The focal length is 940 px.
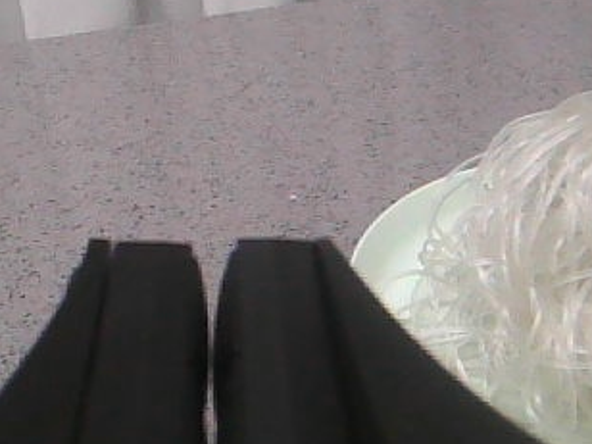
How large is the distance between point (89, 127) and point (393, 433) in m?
0.491

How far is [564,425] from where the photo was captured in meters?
0.307

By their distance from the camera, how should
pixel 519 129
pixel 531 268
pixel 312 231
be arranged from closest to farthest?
pixel 531 268, pixel 519 129, pixel 312 231

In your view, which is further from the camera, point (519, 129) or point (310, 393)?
point (519, 129)

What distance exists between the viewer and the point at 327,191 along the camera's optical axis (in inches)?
18.44

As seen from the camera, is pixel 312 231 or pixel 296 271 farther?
pixel 312 231

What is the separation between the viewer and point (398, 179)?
47.4cm

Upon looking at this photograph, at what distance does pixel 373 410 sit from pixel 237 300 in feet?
0.092

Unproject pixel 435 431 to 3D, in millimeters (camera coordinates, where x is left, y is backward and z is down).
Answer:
(-11, -78, 16)

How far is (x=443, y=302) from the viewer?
352 mm

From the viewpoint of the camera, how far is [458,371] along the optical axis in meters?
0.337

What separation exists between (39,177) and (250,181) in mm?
117

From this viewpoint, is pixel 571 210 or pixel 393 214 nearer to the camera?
pixel 571 210

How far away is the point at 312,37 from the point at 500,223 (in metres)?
0.338

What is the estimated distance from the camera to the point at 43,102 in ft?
1.905

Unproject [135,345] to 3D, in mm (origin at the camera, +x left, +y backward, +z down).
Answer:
(16, -93, 12)

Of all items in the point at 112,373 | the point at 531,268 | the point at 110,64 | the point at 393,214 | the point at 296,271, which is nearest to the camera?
the point at 112,373

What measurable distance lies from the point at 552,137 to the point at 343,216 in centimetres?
14.0

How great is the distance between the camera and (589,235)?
1.009 feet

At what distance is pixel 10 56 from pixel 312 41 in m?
0.215

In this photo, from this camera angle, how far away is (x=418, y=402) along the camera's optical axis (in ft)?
0.269

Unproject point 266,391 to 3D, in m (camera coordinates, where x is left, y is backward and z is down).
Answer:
(0.003, -0.090, 0.015)

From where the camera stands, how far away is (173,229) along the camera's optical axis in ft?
1.482
